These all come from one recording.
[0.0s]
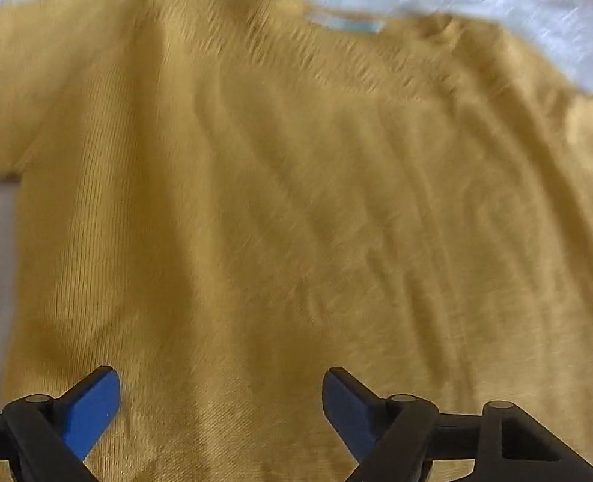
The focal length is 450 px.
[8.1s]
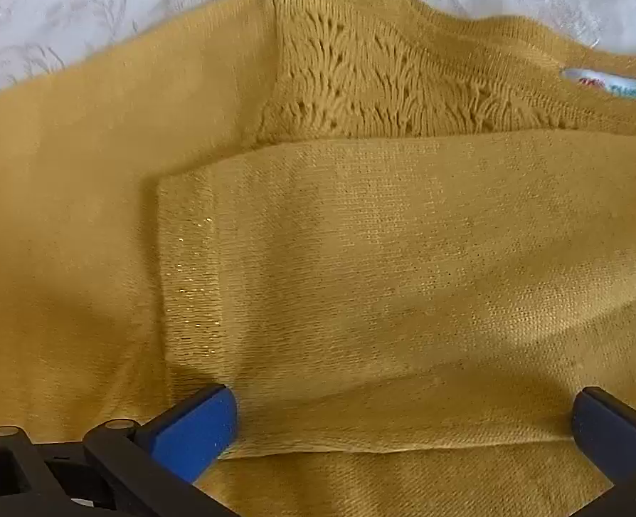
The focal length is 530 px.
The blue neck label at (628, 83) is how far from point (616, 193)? ~0.055 metres
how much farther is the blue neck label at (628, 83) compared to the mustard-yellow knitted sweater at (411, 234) ~0.023 metres
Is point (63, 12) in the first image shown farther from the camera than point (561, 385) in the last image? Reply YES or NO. YES
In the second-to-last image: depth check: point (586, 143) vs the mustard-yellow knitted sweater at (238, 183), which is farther Point (586, 143)
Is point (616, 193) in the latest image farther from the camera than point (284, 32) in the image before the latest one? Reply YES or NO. NO
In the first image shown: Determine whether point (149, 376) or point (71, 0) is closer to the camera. Point (149, 376)
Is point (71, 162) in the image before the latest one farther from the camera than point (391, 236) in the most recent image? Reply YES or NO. YES
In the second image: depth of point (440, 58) ~0.172 metres
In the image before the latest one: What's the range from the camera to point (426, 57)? ~0.284 metres
